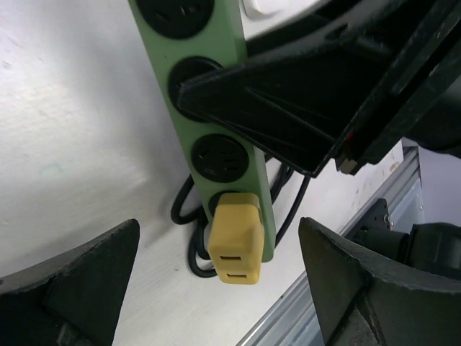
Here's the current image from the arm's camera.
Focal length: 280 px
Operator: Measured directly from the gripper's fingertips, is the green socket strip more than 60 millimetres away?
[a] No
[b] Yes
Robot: b
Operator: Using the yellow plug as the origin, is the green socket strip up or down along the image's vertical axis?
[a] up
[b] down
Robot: a
